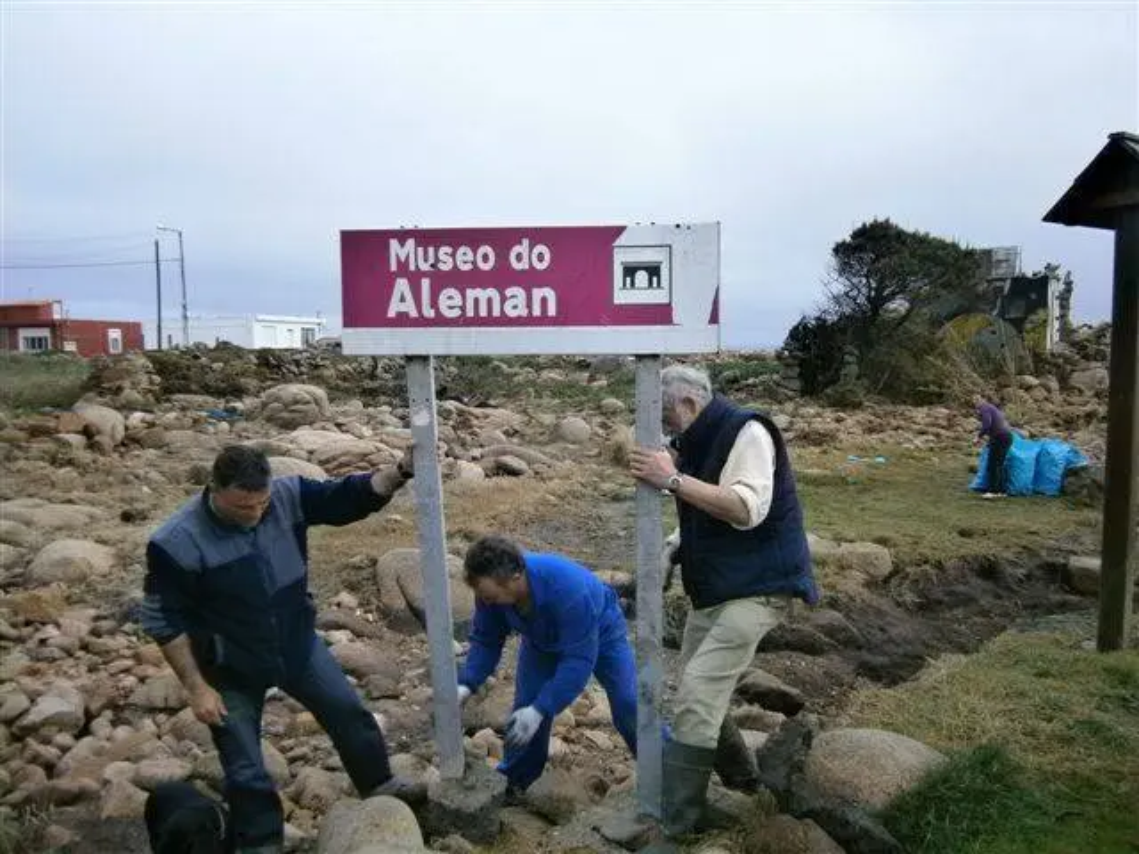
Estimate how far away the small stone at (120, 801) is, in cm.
460.2
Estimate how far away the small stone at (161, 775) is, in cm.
490.2
